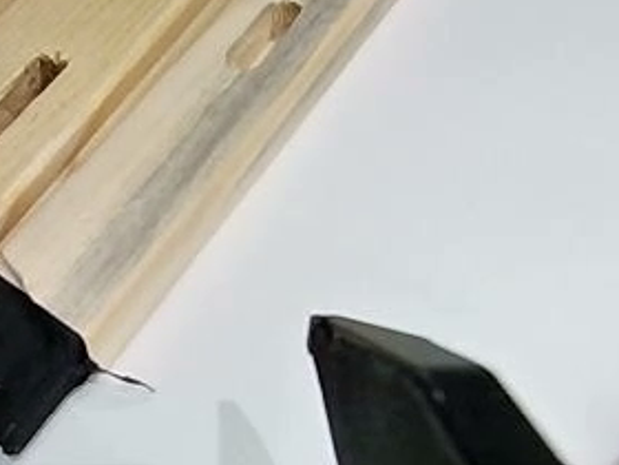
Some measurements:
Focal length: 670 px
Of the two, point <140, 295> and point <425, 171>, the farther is point <425, 171>.
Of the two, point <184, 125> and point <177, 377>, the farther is point <184, 125>.
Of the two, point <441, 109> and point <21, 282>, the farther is point <441, 109>.
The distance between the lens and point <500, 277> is 166 mm.
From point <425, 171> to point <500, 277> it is 36 mm.
